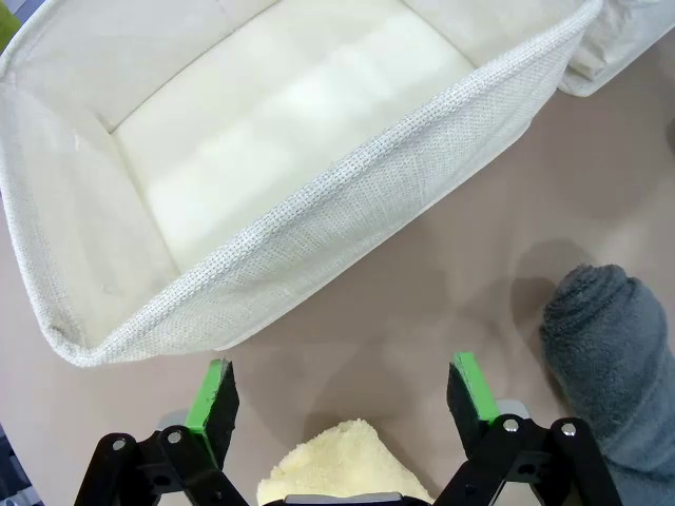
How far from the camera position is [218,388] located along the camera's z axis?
0.389 feet

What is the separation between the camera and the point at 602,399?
0.153 meters

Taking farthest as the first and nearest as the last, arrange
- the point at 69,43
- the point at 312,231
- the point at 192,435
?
the point at 69,43, the point at 312,231, the point at 192,435

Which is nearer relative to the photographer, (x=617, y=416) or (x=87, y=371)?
(x=617, y=416)

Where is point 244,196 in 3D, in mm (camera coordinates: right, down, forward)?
(-64, -43, 257)

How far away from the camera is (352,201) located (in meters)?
0.132

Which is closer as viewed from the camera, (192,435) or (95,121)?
(192,435)

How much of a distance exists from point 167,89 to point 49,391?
290 mm

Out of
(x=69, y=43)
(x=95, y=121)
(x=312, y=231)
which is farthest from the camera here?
(x=95, y=121)

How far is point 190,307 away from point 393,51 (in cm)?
23.5

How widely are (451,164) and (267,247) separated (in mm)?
100

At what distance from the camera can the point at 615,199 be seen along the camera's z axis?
0.223 metres

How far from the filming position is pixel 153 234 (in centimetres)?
25.4

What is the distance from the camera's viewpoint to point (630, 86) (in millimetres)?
229

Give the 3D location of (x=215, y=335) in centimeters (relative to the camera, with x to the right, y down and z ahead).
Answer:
(-6.1, 3.9, 18.4)

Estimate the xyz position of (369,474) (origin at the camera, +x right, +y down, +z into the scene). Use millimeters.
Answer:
(17, 110, 173)

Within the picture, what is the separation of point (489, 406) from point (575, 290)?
11.2cm

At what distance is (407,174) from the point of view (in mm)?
141

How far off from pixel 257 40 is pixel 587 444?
322 millimetres

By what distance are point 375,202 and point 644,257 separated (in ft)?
0.723

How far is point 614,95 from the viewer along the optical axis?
230 millimetres

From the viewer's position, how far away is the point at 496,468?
75 millimetres

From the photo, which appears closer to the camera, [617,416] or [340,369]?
[617,416]
